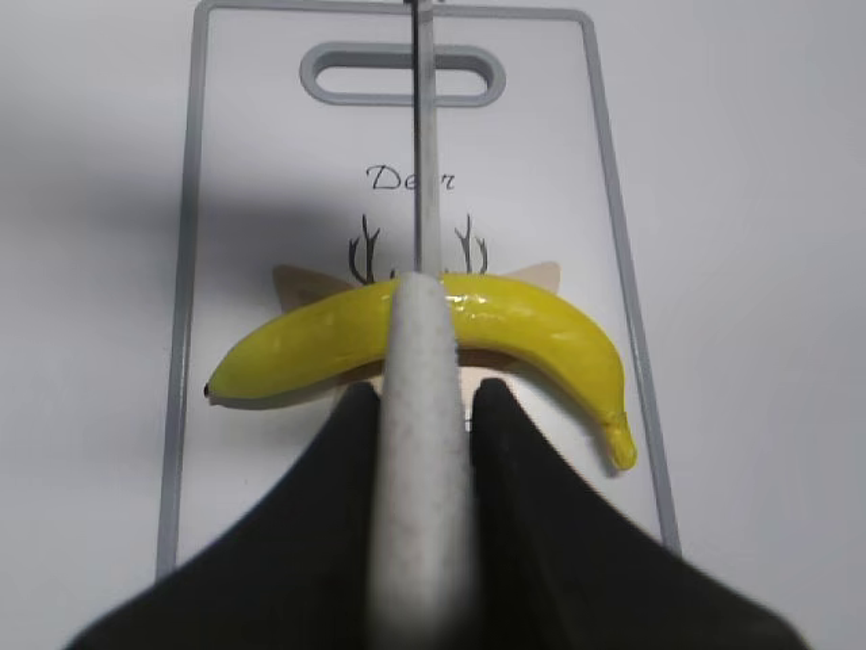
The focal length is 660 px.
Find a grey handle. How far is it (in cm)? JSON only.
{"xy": [422, 448], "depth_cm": 9.9}
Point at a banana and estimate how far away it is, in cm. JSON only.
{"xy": [528, 317], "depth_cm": 27.8}
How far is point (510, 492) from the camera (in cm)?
8.4
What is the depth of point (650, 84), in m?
0.36
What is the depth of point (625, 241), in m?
0.33
